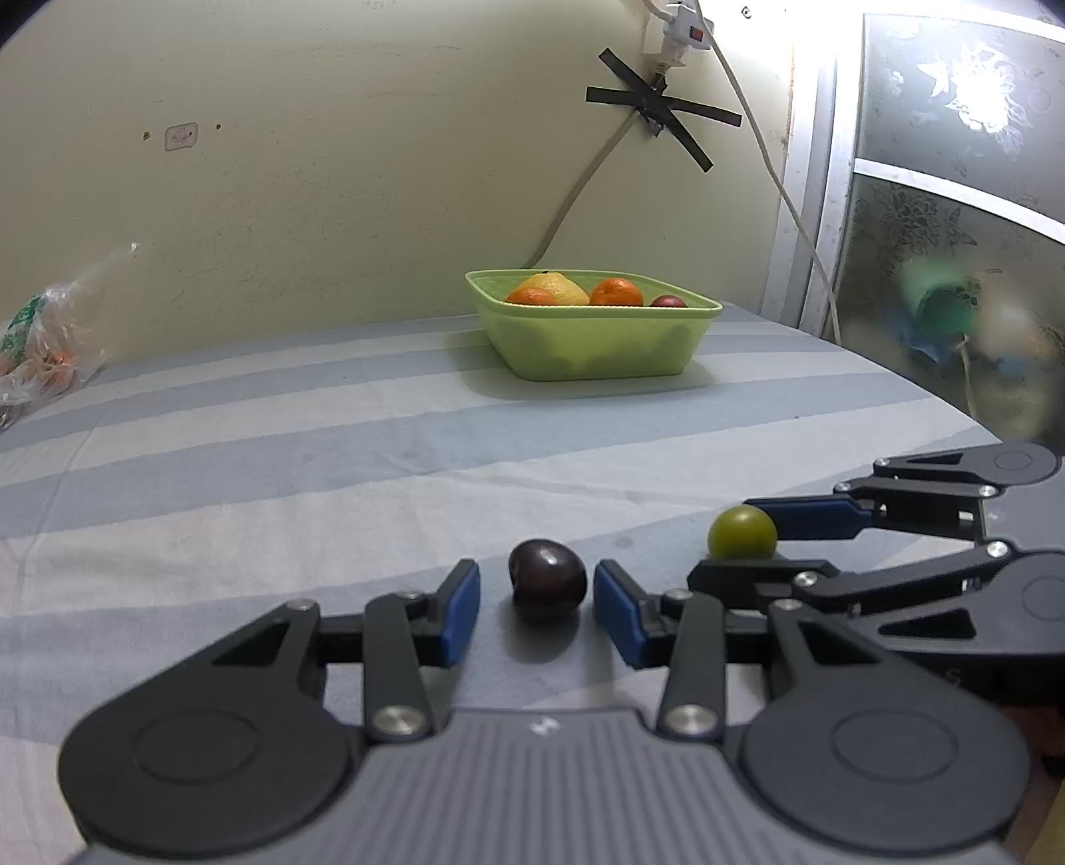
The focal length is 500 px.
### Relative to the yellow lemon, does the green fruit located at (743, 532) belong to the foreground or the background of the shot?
the foreground

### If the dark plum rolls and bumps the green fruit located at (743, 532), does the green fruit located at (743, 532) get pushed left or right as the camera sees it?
right

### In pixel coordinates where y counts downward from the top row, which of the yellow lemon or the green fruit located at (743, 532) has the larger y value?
the green fruit

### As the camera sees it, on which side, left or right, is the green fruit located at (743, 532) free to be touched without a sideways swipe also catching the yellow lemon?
right

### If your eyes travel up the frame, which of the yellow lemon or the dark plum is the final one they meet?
the yellow lemon

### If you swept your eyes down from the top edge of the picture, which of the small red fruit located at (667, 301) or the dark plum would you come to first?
the small red fruit

